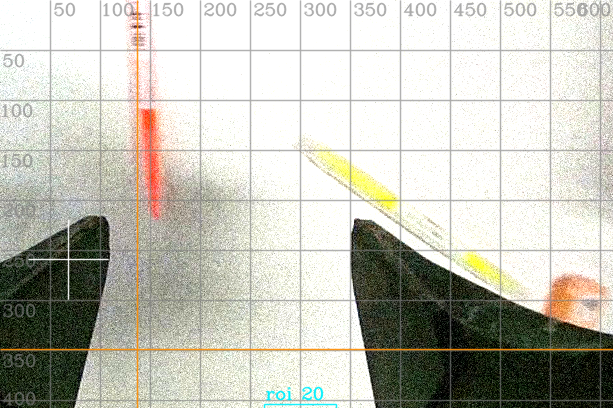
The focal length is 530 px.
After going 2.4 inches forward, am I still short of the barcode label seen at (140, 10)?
yes
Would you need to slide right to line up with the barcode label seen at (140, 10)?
no
